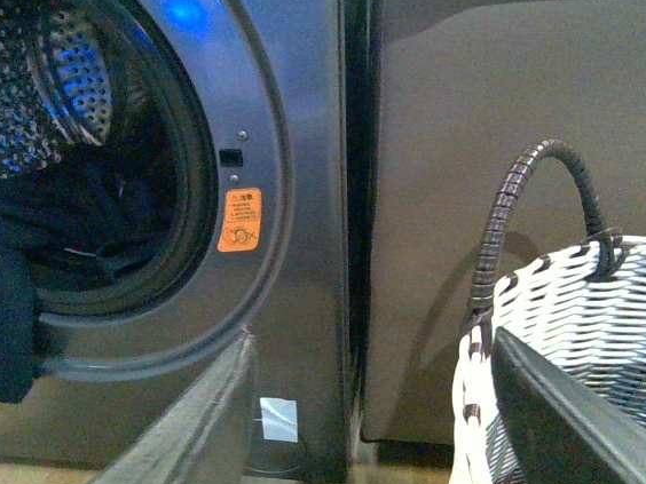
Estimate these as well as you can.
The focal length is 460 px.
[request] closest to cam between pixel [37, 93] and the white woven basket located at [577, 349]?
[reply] white woven basket located at [577, 349]
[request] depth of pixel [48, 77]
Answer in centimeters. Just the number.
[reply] 77.7
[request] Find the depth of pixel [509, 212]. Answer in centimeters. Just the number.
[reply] 23.4
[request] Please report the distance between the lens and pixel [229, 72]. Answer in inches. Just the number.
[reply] 12.8
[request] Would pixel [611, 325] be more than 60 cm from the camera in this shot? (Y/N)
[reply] N.
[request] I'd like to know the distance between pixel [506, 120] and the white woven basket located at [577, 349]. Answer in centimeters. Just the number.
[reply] 19.0
